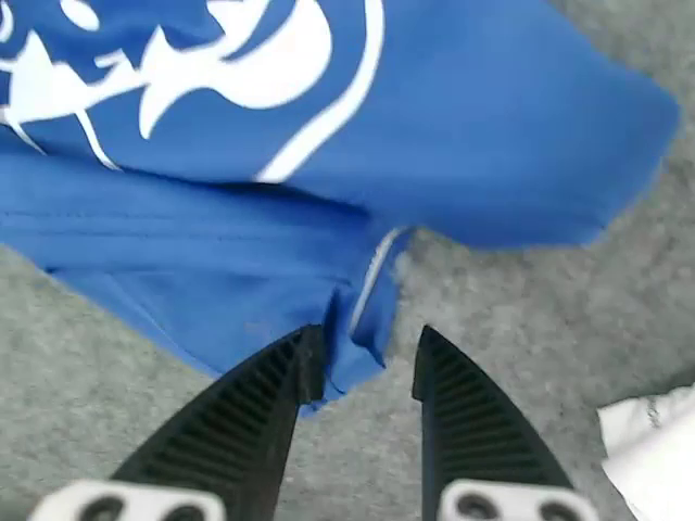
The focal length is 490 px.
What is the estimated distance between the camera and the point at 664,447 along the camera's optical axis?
19.6 centimetres

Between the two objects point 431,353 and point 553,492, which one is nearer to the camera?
point 553,492

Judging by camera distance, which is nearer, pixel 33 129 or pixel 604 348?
pixel 33 129

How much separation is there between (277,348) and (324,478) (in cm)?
12.8

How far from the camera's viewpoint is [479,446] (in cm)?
9.0

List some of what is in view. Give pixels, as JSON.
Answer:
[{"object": "blue shirt", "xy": [489, 130]}]

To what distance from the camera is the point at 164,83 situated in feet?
0.496

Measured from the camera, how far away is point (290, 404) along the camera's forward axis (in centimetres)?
11.2

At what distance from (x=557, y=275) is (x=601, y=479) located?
107mm

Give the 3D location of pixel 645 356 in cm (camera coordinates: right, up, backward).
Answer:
(12.2, -4.1, -20.9)

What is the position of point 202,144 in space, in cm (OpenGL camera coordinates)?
(-4.7, 3.5, -14.7)

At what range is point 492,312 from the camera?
0.657 feet

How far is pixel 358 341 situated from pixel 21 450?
15.8 cm

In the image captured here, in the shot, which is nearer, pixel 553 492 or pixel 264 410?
pixel 553 492

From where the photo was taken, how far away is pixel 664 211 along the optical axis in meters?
0.190

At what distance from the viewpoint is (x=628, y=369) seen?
0.211 metres

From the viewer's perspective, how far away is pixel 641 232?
19.2cm

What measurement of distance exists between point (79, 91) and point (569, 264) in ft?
0.611
